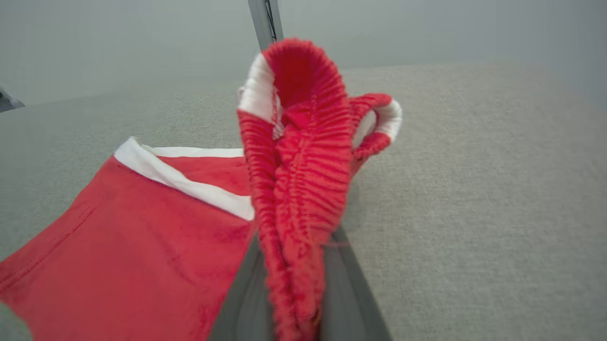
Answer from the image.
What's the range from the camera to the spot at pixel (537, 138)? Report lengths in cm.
Seen from the camera, the spot at pixel (537, 138) lies at a depth of 19.1 cm.
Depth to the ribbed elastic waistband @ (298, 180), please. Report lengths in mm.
Looking through the camera, the ribbed elastic waistband @ (298, 180) is about 71 mm away.
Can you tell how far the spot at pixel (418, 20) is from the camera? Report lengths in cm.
Relative to the camera, the spot at pixel (418, 20) sits at a depth of 48.0 cm.
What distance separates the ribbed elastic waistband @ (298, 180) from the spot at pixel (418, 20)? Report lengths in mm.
The Euclidean distance from the ribbed elastic waistband @ (298, 180) to the spot at pixel (418, 20) measures 575 mm.
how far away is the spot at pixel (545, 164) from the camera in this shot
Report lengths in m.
Along the camera's viewing axis, the spot at pixel (545, 164) is 0.173 m out.
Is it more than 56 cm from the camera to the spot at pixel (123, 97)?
No
